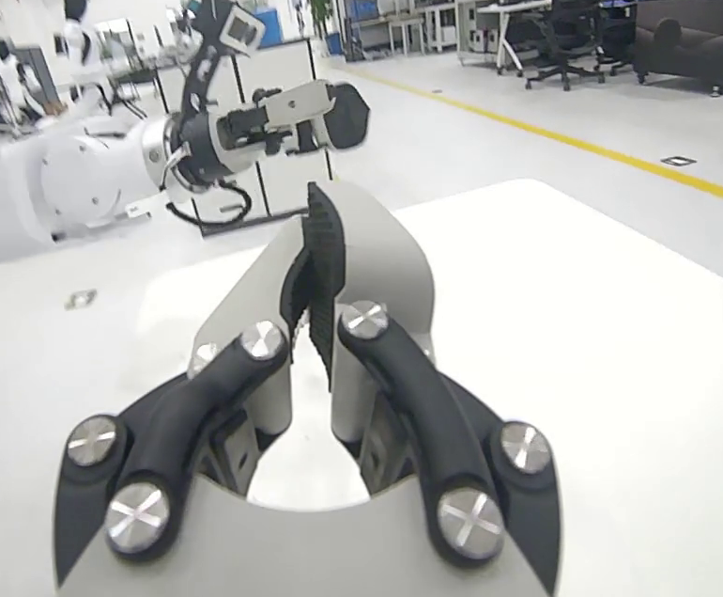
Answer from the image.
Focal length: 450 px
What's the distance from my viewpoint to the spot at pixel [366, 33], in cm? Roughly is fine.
619
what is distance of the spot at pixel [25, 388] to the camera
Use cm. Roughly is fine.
161
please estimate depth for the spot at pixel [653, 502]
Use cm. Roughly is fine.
31
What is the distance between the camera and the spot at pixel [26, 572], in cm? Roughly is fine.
104
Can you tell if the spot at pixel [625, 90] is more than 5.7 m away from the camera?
No.
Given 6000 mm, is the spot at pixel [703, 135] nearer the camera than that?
Yes.
